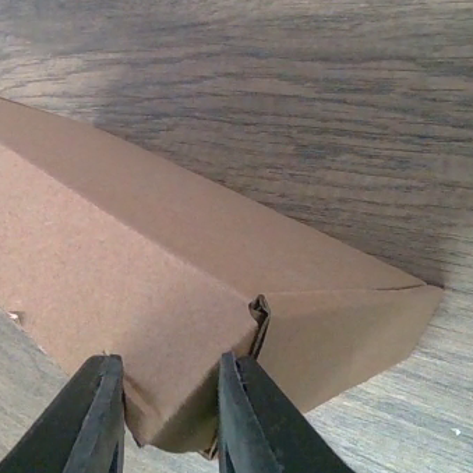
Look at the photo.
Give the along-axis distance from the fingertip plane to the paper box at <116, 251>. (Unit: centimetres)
2.4 cm
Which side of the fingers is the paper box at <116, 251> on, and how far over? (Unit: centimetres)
Left: 1.1 cm
